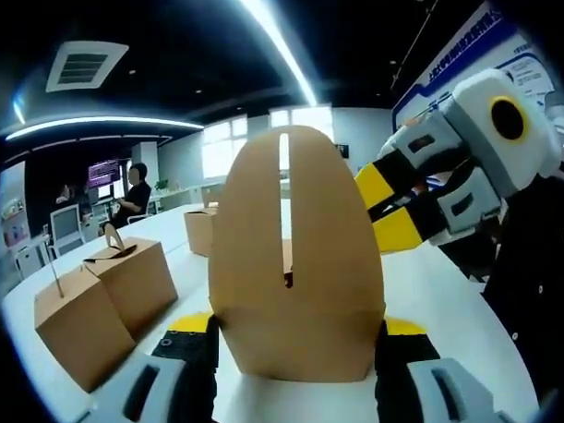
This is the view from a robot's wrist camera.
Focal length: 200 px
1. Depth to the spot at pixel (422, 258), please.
26.3 cm
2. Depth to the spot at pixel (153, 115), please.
322.3 cm
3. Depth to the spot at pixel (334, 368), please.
9.1 cm
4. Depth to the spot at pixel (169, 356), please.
5.6 cm
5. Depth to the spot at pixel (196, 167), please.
525.6 cm
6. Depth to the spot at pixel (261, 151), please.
9.4 cm
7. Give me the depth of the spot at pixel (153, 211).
352.3 cm
